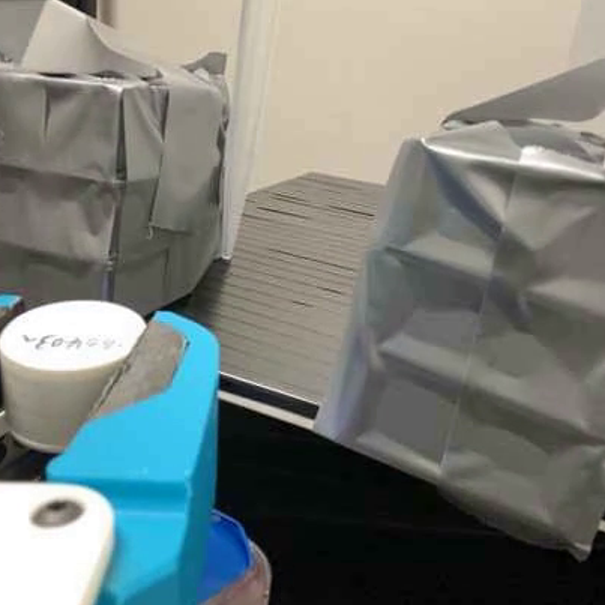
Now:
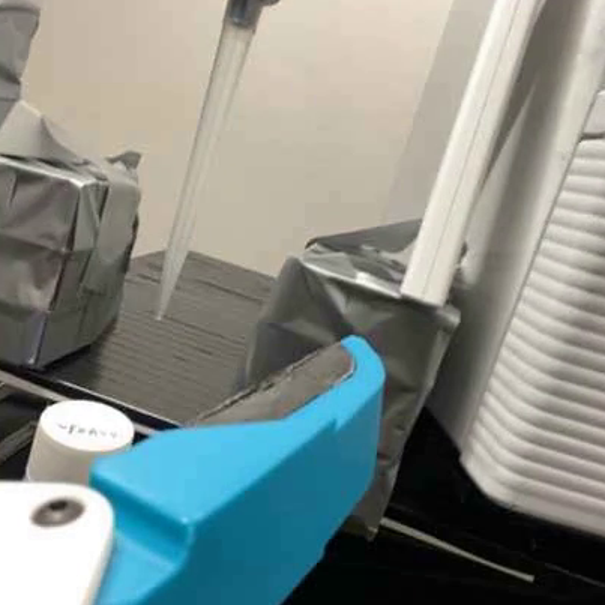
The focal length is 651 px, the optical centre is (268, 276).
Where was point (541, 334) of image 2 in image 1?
out of view
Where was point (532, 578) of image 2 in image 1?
out of view
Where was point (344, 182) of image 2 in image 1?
[506, 67]
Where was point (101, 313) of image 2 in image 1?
[192, 256]
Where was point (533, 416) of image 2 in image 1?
out of view
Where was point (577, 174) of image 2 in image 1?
out of view
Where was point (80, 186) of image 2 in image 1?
[120, 92]
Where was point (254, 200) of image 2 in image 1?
[397, 108]
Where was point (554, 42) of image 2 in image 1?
out of view
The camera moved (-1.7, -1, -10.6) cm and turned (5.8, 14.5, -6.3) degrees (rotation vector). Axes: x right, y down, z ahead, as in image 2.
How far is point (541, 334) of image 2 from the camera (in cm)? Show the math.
In image 1: out of view, so can't triangulate
Estimated depth: about 27.7 cm
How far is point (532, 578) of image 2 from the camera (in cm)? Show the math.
In image 1: out of view, so can't triangulate
Estimated depth: about 34.1 cm
